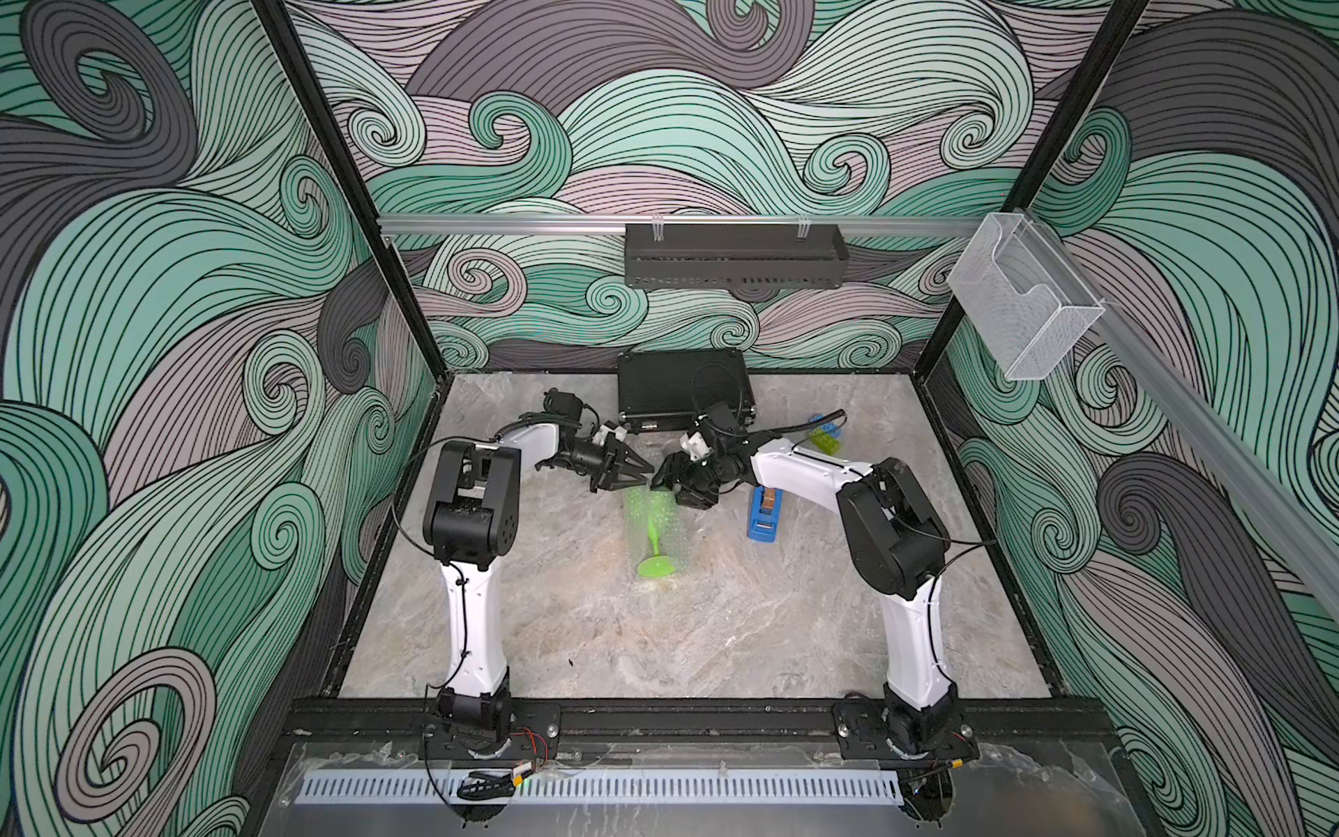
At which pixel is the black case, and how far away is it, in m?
(685, 400), 0.816 m
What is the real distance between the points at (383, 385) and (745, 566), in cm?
80.4
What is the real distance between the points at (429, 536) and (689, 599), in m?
0.47
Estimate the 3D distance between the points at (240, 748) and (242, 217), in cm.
71.3
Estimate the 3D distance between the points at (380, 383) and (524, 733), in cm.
70.3
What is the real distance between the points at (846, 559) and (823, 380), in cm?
46.6
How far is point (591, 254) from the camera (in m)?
1.04
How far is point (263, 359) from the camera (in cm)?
72.7
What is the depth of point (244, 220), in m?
0.69
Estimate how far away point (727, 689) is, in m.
0.79
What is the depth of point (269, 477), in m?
0.74
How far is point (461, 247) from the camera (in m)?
1.03
